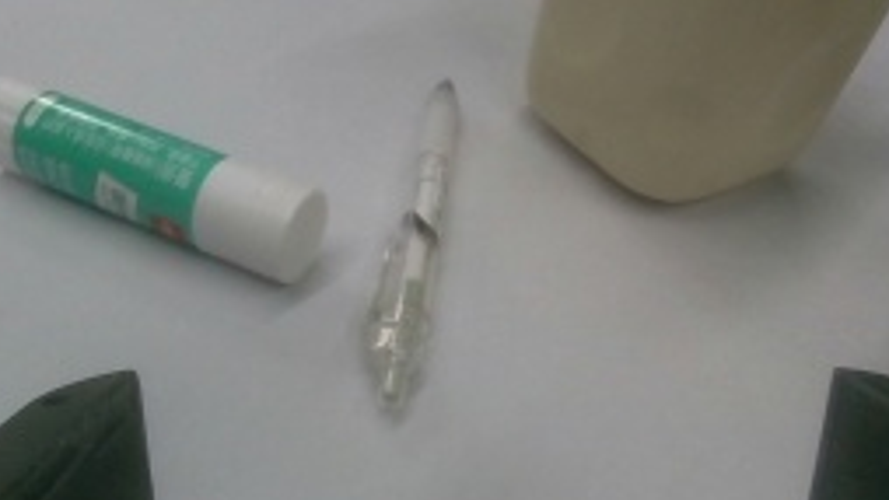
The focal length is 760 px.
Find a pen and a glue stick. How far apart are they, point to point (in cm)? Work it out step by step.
Pen: pixel (397, 326), depth ~ 18.7 cm
Glue stick: pixel (208, 201), depth ~ 18.6 cm
Offset in the image plane ~ 5.6 cm
Depth offset = 18.7 - 18.6 = 0.1 cm
Total distance = sqrt(offset in the image plane**2 + depth offset**2) = sqrt(5.6**2 + 0.1**2) = 5.6 cm
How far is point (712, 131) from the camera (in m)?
0.216
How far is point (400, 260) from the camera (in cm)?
20.2
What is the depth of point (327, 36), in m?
0.294
